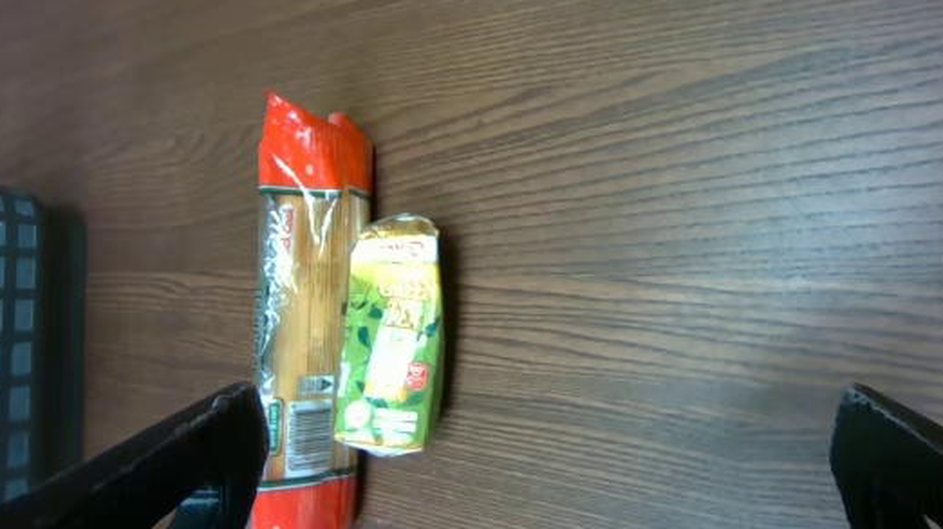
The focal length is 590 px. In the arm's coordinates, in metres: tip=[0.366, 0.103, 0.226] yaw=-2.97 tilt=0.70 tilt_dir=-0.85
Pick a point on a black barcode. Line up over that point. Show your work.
Black barcode: at (308, 441)
Going straight down, the gripper lands at: (727, 329)
Error right in the picture ≈ -0.241 m
Error up in the picture ≈ -0.071 m
Picture right, in the arm's axes = (cos(yaw), sin(yaw)) = (cos(-2.97), sin(-2.97)) = (-0.985, -0.171)
Picture up, in the arm's axes = (-sin(yaw), cos(yaw)) = (0.171, -0.985)
Move = error right × picture right + error up × picture up = -0.241 × (-0.985, -0.171) + (-0.071) × (0.171, -0.985) = (0.225, 0.111) m
Goal = tip + move = (0.366, 0.103) + (0.225, 0.111) = (0.591, 0.214) m
Length of the move = √(0.225² + 0.111²) = 0.251 m
Already lined up (within 0.02 m)? 0.251 ≥ 0.02, so no
